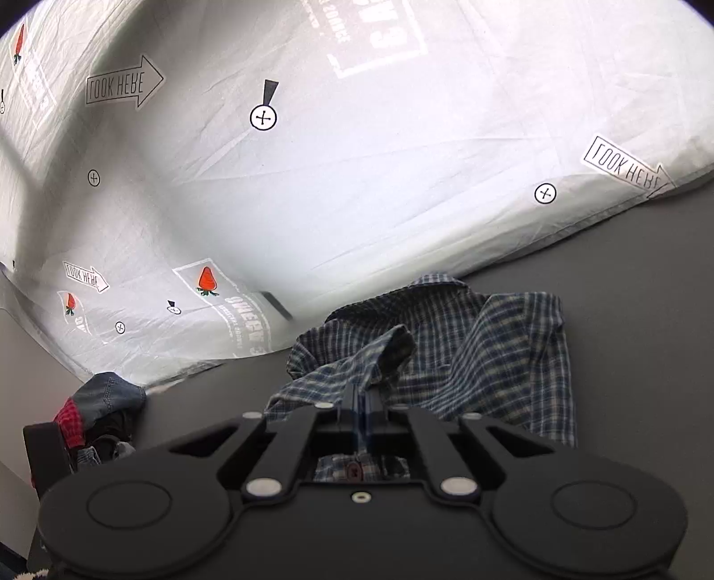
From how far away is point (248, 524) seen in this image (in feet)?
0.146

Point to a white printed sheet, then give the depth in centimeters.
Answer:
[357, 179], 32.2 centimeters

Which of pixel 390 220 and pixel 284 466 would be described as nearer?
pixel 284 466

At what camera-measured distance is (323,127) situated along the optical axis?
0.904 feet

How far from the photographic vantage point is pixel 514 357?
9.49 inches

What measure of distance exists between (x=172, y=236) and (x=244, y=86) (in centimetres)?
23.4

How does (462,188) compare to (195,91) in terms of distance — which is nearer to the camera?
(195,91)

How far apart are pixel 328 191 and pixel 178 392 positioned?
0.570 meters

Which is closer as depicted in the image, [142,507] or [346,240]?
[142,507]

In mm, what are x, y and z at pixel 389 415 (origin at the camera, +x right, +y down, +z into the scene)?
(8, 33, 100)

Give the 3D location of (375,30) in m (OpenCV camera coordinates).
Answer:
(0.009, -0.234, 0.205)

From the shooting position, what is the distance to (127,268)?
444 mm

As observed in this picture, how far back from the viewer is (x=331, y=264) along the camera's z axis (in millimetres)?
420

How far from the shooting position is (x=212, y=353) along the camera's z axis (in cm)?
55.7

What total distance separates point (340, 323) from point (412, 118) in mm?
245

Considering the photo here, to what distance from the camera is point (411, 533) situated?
4.4 centimetres

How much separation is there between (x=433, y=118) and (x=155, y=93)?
303 mm

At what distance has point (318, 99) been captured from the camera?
25.4cm
